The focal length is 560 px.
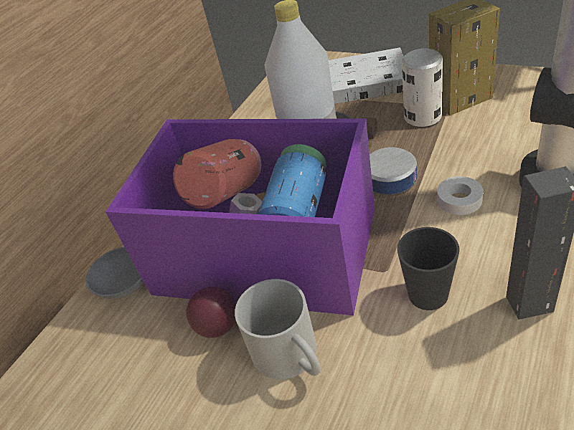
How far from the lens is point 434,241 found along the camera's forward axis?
707mm

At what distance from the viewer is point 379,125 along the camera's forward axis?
1022 millimetres

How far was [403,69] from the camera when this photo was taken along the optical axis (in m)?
0.939

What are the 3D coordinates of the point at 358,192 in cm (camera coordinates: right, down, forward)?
(9.2, -2.9, 72.2)

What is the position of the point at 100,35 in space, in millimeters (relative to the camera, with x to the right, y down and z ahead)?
(-362, -348, 1086)

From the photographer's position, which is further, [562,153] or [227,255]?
[562,153]

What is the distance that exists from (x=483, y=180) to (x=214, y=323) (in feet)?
1.547

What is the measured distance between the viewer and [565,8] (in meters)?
0.660

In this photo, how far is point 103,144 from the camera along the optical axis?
115.0 cm

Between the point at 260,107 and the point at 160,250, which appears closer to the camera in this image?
the point at 160,250

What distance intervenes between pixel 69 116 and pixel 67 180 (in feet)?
0.407

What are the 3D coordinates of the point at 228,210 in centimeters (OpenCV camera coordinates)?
(-9.6, -0.8, 92.2)

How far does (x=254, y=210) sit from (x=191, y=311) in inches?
6.09

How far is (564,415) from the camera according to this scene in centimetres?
59.5

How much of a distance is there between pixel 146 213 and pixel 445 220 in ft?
1.405

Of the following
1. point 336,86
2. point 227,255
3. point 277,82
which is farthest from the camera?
point 336,86

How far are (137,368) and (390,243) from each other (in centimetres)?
38.9

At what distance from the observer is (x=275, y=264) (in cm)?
69.7

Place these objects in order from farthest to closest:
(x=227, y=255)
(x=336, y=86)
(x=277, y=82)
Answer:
(x=336, y=86) → (x=277, y=82) → (x=227, y=255)

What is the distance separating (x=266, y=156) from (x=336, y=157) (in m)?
0.107

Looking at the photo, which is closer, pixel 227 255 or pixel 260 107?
pixel 227 255

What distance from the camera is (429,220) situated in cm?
83.2

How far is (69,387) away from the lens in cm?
73.1
